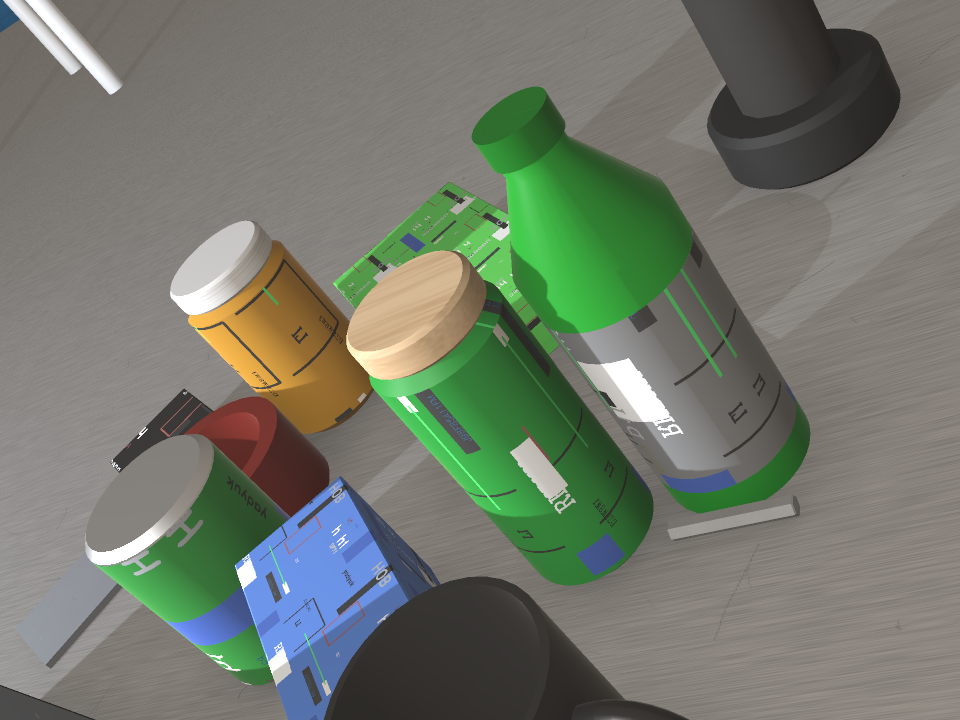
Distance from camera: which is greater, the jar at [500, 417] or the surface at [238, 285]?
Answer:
The surface at [238, 285].
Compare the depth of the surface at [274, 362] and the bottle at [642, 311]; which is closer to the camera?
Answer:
The bottle at [642, 311].
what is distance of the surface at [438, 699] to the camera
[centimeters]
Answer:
Roughly 38.9 centimeters.
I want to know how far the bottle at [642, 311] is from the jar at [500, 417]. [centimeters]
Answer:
Roughly 6.5 centimeters.
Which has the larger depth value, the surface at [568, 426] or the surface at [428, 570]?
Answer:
The surface at [428, 570].
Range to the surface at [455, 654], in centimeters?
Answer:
Roughly 38.4 centimeters.
